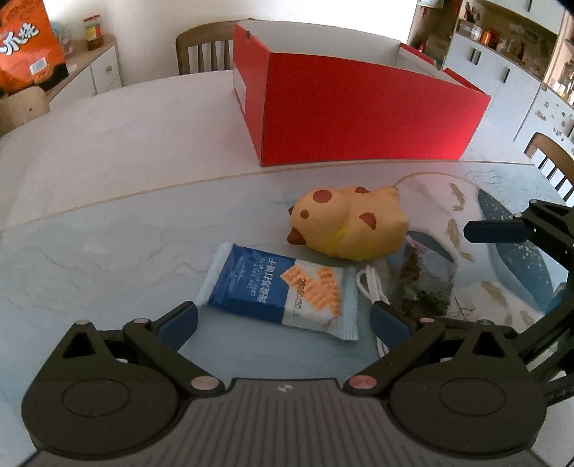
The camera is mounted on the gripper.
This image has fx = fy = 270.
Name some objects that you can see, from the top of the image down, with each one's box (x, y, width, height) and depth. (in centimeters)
- red cardboard box: [234, 20, 256, 146], 18.5 cm
- wooden chair: [176, 20, 65, 55], 70.8 cm
- white cabinet: [91, 47, 28, 46], 59.3 cm
- blue cracker packet: [195, 242, 163, 99], 15.4 cm
- white cable: [356, 265, 34, 91], 16.3 cm

